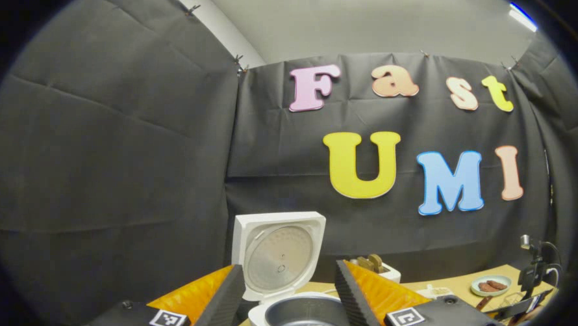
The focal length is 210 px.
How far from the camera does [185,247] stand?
751mm

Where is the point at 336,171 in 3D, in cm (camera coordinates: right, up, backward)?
(21.2, -4.2, -91.4)

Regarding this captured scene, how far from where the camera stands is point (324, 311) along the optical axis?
1.412 feet

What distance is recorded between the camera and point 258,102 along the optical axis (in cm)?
120.0

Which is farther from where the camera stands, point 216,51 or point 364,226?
point 216,51

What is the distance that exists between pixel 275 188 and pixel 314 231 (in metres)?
0.49

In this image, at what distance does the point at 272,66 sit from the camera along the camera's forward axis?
4.146 feet

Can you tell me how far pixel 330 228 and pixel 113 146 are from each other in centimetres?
91.9

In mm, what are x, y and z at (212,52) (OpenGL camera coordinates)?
(-459, 765, -1030)

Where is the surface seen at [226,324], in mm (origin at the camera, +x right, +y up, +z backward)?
(-38, -107, -83)

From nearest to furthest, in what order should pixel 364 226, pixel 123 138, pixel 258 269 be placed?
pixel 258 269 → pixel 123 138 → pixel 364 226

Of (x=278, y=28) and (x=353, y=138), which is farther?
(x=278, y=28)

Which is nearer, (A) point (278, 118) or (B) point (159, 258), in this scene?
(B) point (159, 258)

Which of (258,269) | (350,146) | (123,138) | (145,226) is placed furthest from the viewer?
(350,146)

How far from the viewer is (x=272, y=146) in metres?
1.06

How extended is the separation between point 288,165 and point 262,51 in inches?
105.19

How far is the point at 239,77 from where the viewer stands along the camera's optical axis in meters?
1.33

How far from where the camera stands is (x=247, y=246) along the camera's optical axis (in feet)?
1.33

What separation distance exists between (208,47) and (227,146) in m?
0.71

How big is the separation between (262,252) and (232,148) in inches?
32.38

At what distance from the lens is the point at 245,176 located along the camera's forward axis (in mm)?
1063

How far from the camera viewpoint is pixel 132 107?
0.54 m

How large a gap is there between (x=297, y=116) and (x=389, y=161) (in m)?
0.53
